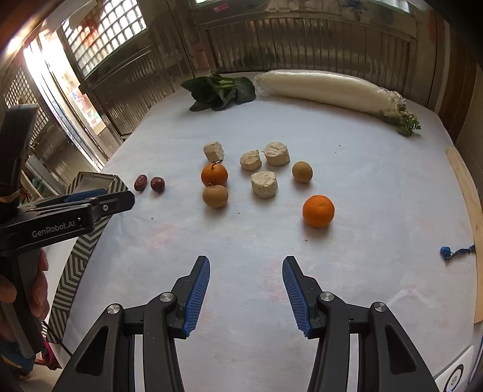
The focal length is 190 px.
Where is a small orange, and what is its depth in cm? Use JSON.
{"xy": [318, 210], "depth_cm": 16.2}
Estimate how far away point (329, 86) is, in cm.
25.5
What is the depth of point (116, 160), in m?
0.35
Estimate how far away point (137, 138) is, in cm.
38.1
